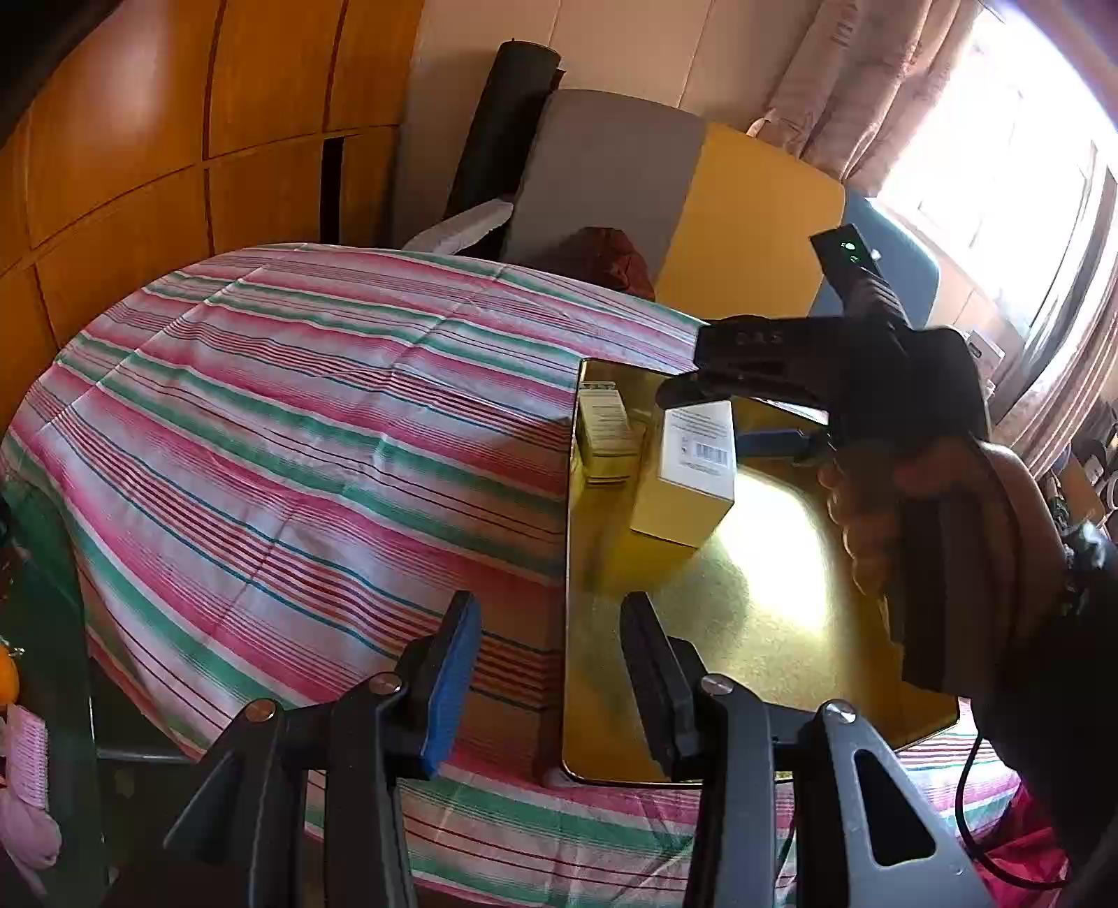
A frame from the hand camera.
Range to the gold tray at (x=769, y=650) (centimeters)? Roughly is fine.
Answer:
23 cm
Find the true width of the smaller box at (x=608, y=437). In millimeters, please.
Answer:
38 mm
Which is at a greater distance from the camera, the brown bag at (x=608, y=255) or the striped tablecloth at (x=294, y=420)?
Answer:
the brown bag
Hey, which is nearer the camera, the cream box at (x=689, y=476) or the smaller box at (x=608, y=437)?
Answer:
the cream box
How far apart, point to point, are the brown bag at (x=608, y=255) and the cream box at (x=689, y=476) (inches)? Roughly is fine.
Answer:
30 in
